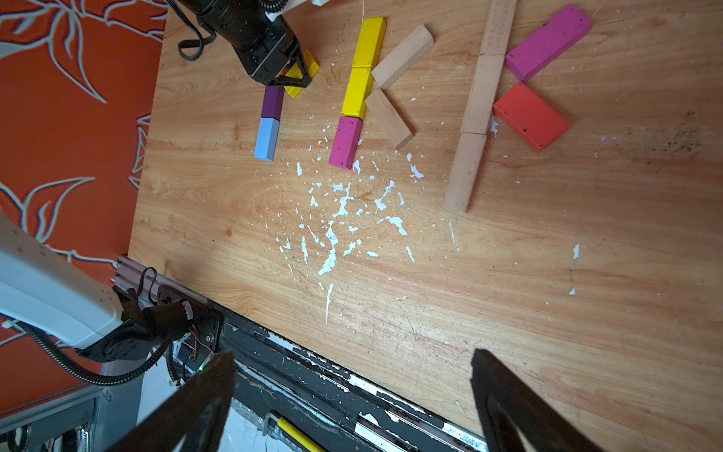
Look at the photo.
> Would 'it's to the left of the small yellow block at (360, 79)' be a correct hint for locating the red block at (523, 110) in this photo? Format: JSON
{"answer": "no"}
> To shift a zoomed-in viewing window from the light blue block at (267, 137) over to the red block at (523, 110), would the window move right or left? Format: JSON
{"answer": "right"}
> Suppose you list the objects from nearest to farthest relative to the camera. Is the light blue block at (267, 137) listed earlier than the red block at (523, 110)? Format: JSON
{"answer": "no"}
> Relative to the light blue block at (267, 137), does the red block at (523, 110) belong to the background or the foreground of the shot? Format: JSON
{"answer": "the foreground"}
